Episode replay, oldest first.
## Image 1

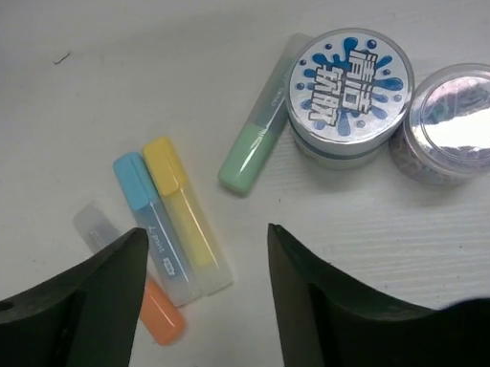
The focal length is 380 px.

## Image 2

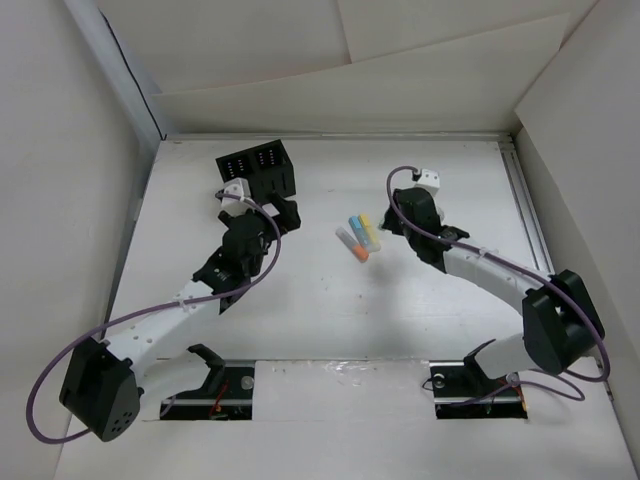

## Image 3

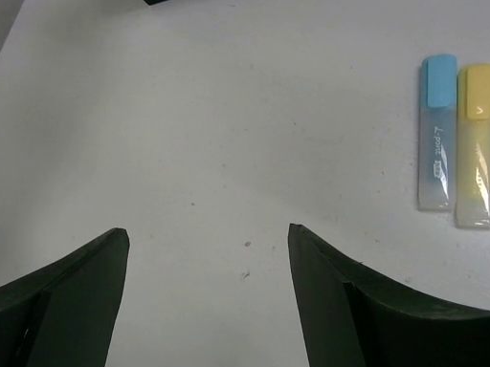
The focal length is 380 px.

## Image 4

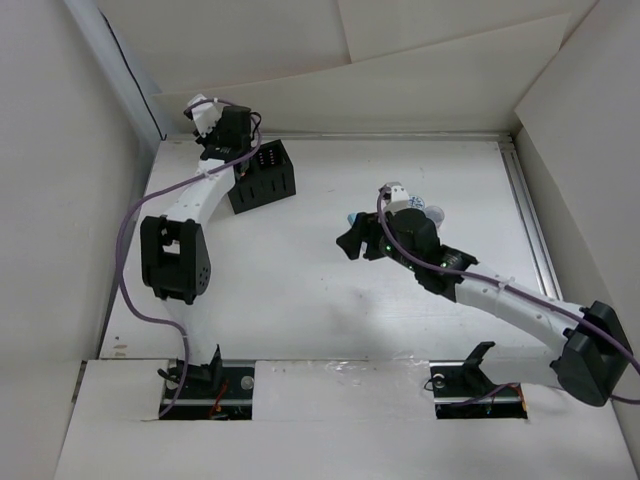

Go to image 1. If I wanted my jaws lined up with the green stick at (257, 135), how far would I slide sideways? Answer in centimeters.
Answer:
right: 3.0
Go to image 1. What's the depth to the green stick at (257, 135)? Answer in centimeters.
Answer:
25.3
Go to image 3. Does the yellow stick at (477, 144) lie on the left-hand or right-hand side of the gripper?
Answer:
right
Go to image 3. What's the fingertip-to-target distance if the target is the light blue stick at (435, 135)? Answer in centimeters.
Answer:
20.6
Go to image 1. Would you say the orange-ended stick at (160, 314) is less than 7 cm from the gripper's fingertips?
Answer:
no
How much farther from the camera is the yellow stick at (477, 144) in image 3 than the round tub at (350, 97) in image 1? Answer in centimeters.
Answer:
6.7
